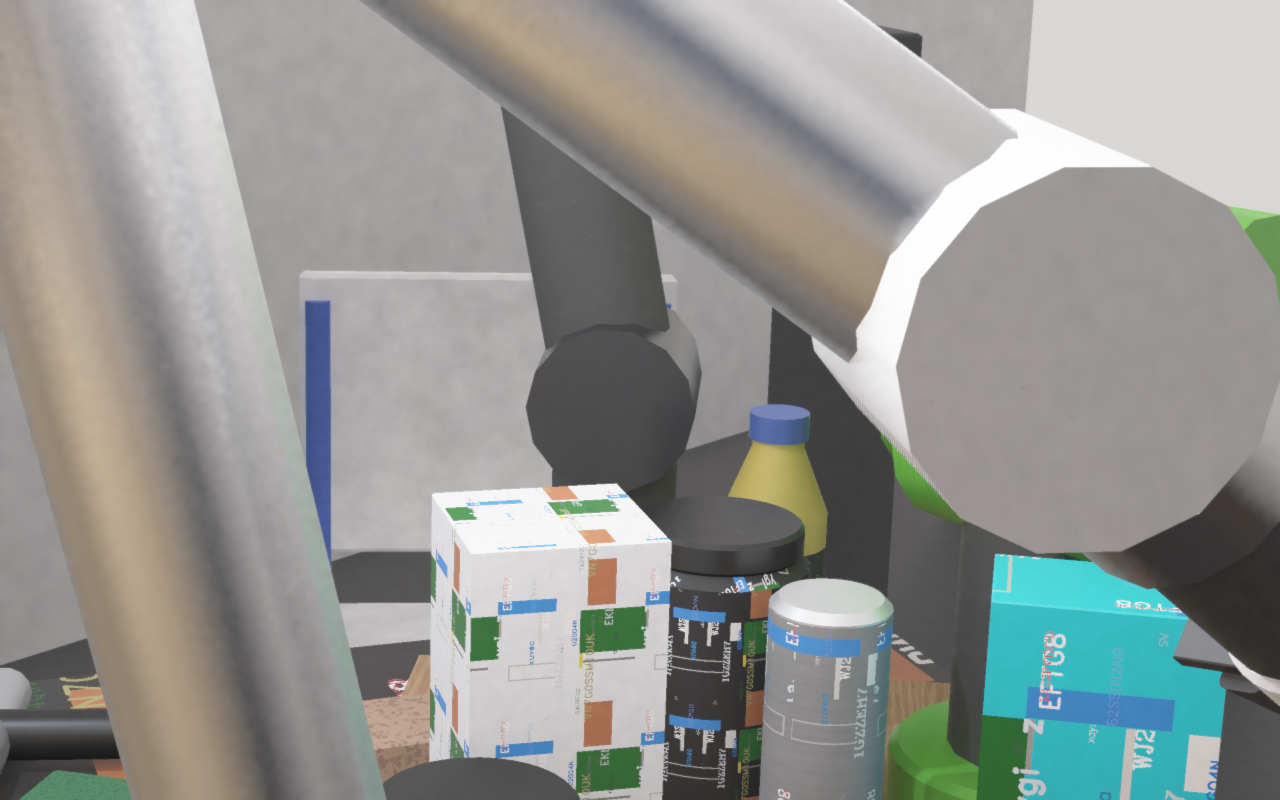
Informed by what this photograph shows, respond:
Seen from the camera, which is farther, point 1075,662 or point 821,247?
point 1075,662

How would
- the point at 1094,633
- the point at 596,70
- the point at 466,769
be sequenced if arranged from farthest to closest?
1. the point at 1094,633
2. the point at 466,769
3. the point at 596,70

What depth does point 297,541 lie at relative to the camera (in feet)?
1.786

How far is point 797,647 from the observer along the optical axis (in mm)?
932

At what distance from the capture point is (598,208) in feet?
3.583

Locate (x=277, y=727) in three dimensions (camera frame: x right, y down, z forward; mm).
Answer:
(-88, 80, 544)

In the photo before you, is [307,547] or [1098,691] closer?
[307,547]

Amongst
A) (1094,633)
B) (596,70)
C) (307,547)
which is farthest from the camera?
(1094,633)

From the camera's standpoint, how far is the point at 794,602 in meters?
0.940

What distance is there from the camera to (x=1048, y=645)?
886 mm

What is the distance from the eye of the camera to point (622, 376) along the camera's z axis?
1097 mm

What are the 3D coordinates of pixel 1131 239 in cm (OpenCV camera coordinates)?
(9.8, -3.2, 44.6)

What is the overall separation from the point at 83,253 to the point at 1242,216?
633mm

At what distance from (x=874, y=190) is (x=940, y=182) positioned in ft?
0.046

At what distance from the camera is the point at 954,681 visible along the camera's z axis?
1041mm

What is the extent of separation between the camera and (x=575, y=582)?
789 mm

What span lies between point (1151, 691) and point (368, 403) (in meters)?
1.700

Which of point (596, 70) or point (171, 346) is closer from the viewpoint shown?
point (596, 70)

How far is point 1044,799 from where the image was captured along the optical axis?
35.51 inches

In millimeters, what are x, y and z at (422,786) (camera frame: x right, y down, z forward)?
(-74, 132, 762)

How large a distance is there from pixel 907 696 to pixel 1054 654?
0.319 m

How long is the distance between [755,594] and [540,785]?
23.2cm

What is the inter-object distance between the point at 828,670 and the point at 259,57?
118.75 inches
